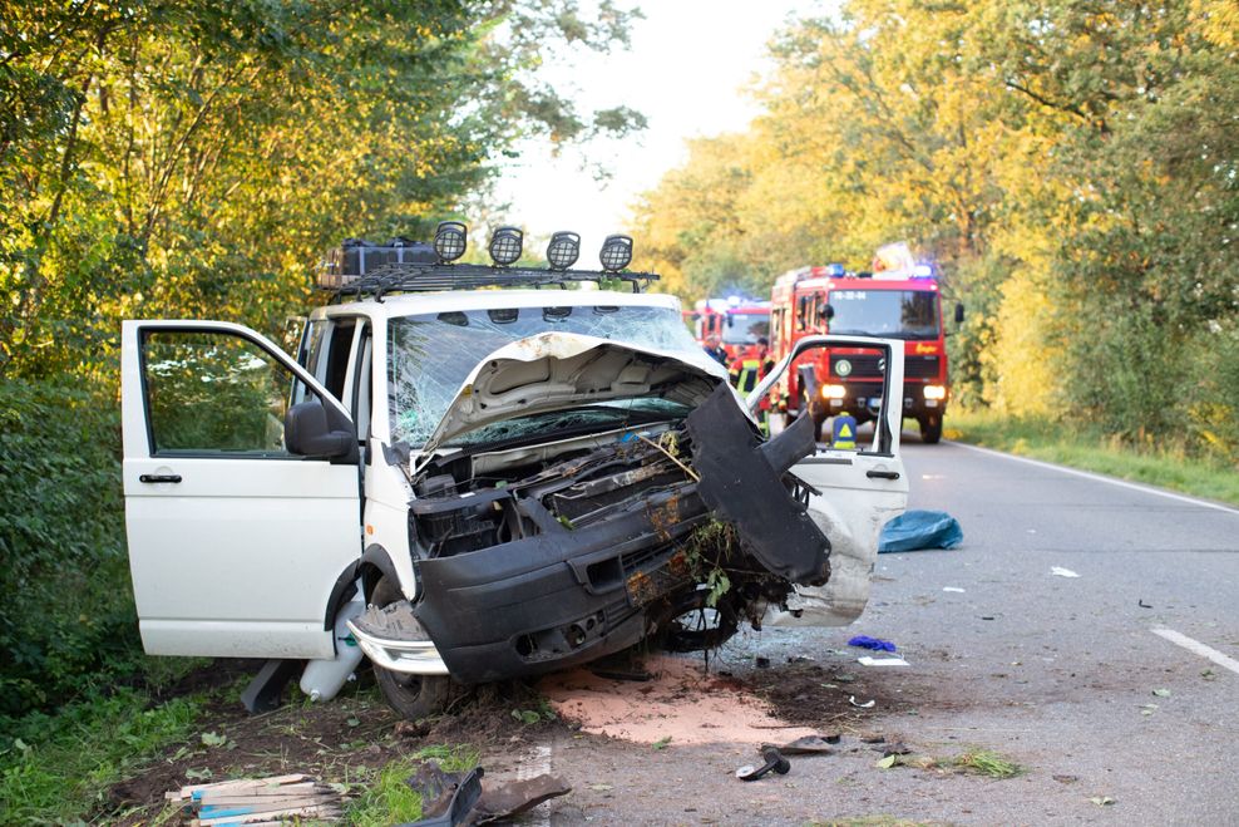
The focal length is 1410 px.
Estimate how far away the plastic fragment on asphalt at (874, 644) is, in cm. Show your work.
Edge pixels: (849, 639), (896, 648)
Real size ≈ 27.2 cm
Apparent size = √((896 - 849)² + (648 - 639)²) = 48 px
Depth = focal length · real size / apparent size = 1410 · 27.2 / 48 = 799.0 cm
